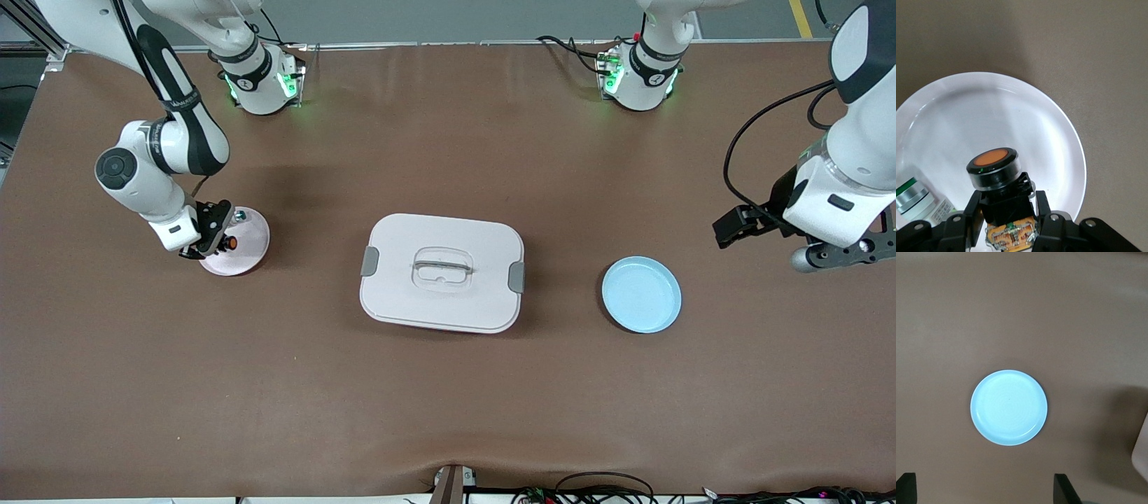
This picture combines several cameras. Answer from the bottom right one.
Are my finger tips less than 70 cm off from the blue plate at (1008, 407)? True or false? True.
